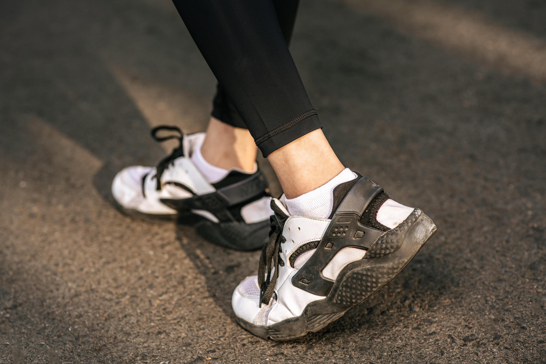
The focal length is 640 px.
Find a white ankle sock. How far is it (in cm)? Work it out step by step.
Pixel: (318, 198)
Edge pixels: (290, 214), (354, 174)
Size in the image = sqrt((354 - 290)^2 + (214 - 174)^2) = 75 px
True size ≈ 8.2 cm
Distance = focal length * true size / size in the image = 640 * 8.2 / 75 = 70.0 cm
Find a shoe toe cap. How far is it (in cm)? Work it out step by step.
Pixel: (247, 300)
Edge pixels: (246, 277), (249, 322)
Size in the image = sqrt((249 - 246)^2 + (322 - 277)^2) = 45 px
True size ≈ 5.4 cm
Distance = focal length * true size / size in the image = 640 * 5.4 / 45 = 76.8 cm
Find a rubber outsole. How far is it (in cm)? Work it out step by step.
Pixel: (353, 284)
Edge pixels: (261, 338), (435, 226)
Size in the image = sqrt((435 - 261)^2 + (338 - 226)^2) = 207 px
True size ≈ 22.2 cm
Distance = focal length * true size / size in the image = 640 * 22.2 / 207 = 68.6 cm
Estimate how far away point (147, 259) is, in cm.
92.4
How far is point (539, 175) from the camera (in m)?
1.034
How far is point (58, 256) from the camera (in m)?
0.936
